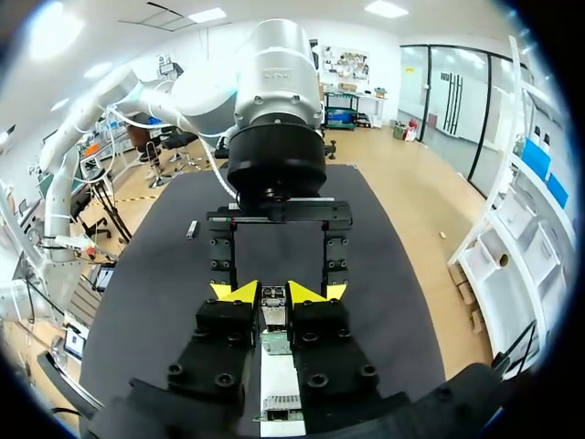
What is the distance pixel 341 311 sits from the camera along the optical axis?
3.03 inches

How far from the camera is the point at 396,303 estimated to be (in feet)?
0.872

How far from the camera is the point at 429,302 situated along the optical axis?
0.853m

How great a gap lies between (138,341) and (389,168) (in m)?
2.605

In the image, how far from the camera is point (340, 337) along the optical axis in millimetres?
65

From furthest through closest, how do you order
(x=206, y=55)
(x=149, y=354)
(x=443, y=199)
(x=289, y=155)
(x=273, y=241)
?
1. (x=206, y=55)
2. (x=443, y=199)
3. (x=273, y=241)
4. (x=149, y=354)
5. (x=289, y=155)

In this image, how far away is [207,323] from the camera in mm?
71

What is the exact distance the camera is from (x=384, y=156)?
2.364 m

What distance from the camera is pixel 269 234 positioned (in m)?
0.415

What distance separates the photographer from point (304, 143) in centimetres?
11.7

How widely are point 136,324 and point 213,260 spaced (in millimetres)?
275

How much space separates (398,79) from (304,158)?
4712 millimetres

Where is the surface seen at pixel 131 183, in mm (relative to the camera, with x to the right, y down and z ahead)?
(-2411, -487, 2404)

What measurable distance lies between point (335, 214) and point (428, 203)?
202.4cm

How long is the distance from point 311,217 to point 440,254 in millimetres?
1566

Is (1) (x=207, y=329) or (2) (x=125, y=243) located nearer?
(1) (x=207, y=329)

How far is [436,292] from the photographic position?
0.889 meters

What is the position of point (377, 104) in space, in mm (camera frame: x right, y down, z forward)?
(2085, -2361, 3327)

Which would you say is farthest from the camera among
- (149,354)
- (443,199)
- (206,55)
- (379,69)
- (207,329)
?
(379,69)

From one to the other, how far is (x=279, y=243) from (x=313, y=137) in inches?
11.66

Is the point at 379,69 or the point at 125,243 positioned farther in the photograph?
the point at 379,69

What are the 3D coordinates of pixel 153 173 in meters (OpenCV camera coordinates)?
(-2.022, -0.638, 2.535)

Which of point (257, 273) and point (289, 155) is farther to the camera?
point (257, 273)
